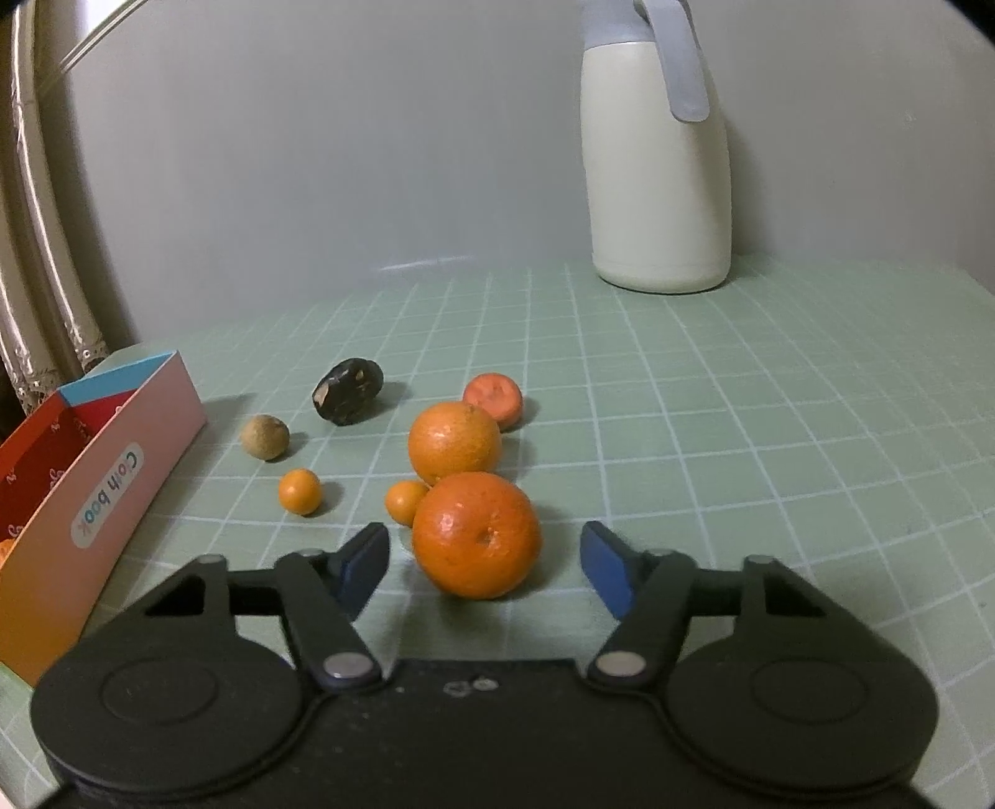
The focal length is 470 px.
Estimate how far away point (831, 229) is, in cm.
38.8
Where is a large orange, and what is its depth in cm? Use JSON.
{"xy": [474, 532], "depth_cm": 13.8}
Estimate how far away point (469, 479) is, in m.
0.15
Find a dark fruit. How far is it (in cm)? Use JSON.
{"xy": [347, 391], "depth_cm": 25.1}
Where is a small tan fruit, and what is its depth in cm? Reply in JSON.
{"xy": [264, 436], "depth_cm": 23.4}
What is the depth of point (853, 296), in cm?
31.4
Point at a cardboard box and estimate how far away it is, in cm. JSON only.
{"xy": [87, 462], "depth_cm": 17.5}
